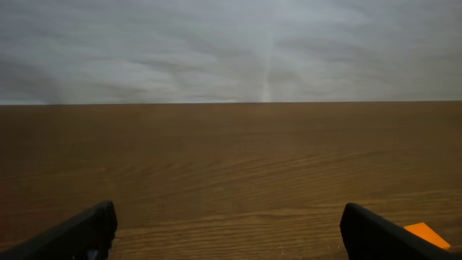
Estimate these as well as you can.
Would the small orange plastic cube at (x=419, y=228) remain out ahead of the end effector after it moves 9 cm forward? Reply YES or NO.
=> YES
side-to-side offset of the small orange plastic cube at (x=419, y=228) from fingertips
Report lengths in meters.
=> Something like 0.254 m to the right.
